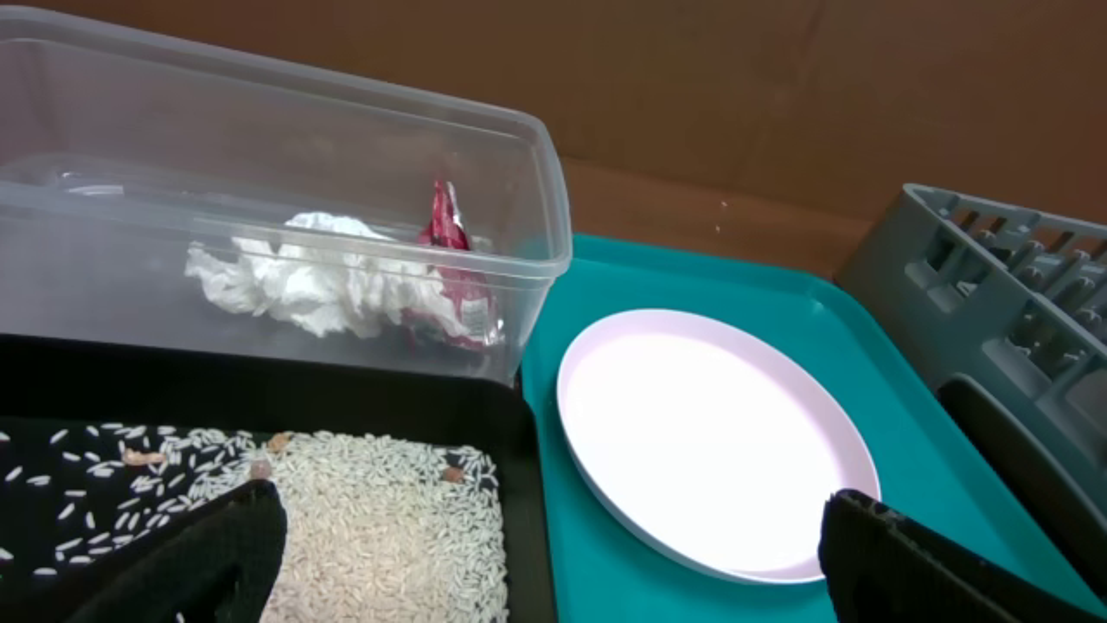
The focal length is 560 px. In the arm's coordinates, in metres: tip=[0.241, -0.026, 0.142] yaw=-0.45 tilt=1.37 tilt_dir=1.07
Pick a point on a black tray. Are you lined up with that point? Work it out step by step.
Black tray: pixel (75, 381)
Spot straight below the gripper: below the picture
Offset right in the picture: about -0.174 m
Offset up in the picture: about 0.112 m
Picture right, in the arm's axes = (cos(yaw), sin(yaw)) = (cos(-0.45), sin(-0.45)) = (0.900, -0.435)
Picture up, in the arm's axes = (-sin(yaw), cos(yaw)) = (0.435, 0.900)
Move = offset right * picture right + offset up * picture up = -0.174 * (0.900, -0.435) + 0.112 * (0.435, 0.900) = (-0.108, 0.176) m
Goal = tip + move = (0.241, -0.026) + (-0.108, 0.176) = (0.133, 0.150) m
Length of the move = sqrt((-0.108)^2 + 0.176^2) = 0.206 m
Lined up (within 0.02 m)? 0.206 >= 0.02, so no
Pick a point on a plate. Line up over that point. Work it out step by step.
Plate: pixel (716, 443)
Spot straight below the gripper: below the picture
Offset right in the picture: about 0.134 m
Offset up in the picture: about 0.153 m
Picture right, in the arm's axes = (cos(yaw), sin(yaw)) = (cos(-0.45), sin(-0.45)) = (0.900, -0.435)
Picture up, in the arm's axes = (-sin(yaw), cos(yaw)) = (0.435, 0.900)
Move = offset right * picture right + offset up * picture up = 0.134 * (0.900, -0.435) + 0.153 * (0.435, 0.900) = (0.187, 0.079) m
Goal = tip + move = (0.241, -0.026) + (0.187, 0.079) = (0.428, 0.053) m
Length of the move = sqrt(0.187^2 + 0.079^2) = 0.203 m
Lined up already (within 0.02 m)? 0.203 >= 0.02, so no
